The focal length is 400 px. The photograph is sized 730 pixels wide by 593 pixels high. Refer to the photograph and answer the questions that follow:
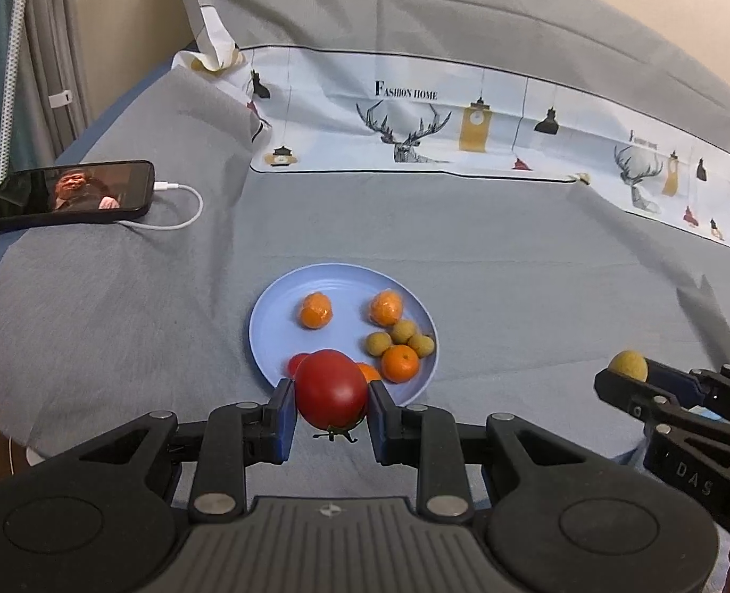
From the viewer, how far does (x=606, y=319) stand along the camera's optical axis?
532 millimetres

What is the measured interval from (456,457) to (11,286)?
305 mm

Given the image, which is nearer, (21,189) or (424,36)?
(21,189)

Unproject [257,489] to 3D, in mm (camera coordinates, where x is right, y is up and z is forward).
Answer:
(-91, -168, 306)

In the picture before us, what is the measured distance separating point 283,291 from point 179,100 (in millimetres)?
275

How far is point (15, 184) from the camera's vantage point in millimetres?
252

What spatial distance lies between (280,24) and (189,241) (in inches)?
18.95

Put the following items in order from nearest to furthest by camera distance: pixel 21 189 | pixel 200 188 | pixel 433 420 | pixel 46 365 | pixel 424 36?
pixel 433 420
pixel 46 365
pixel 21 189
pixel 200 188
pixel 424 36

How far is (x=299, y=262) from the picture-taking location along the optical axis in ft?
1.651

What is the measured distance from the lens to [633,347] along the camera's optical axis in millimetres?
503

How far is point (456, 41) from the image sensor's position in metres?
0.632

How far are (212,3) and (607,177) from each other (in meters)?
0.915

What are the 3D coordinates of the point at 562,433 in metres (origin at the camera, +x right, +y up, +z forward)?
(0.229, -0.156, 0.396)

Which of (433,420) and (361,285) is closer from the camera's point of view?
(433,420)

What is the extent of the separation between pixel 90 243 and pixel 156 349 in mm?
103

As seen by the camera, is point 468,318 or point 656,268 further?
point 656,268

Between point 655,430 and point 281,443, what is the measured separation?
15.6 cm

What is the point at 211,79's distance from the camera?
19.70 inches

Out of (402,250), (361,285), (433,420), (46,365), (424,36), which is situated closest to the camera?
(433,420)

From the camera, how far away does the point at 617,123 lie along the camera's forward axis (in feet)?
2.382

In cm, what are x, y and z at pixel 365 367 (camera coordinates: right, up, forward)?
(0.1, -6.8, 37.6)

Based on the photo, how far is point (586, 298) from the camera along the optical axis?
55.5cm

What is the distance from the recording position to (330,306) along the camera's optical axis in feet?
1.418
